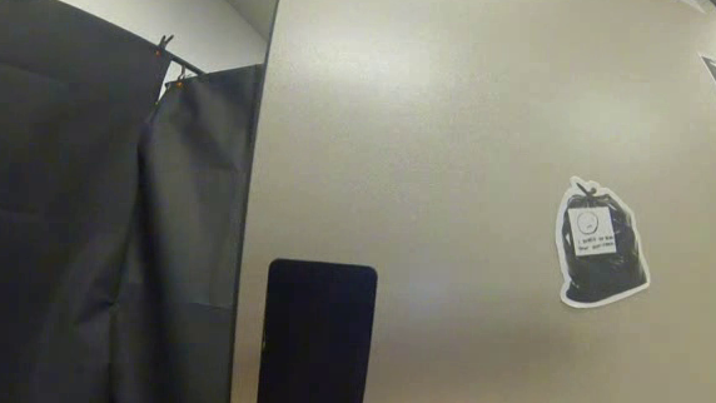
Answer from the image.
Q: How much more remote from the camera is pixel (147, 382) than pixel (336, 133)?
A: 18.3 inches.
Q: Find the distance between pixel (147, 382) and pixel (392, 348).
A: 29.3 inches.
Q: quick q: pixel (332, 233) under 9 inches from the cam? Write 1 for yes and 0 for no.
A: 1
Q: how far past pixel (338, 285) is pixel (21, 162), depth-wise
A: 18.4 inches.
Q: Say the depth of pixel (51, 48).
A: 26.6 inches.
Q: How distant is pixel (51, 48) from pixel (21, 162)?
A: 13.9 inches.
Q: Pixel (392, 348) is how far from the camera?
A: 5.5 inches.
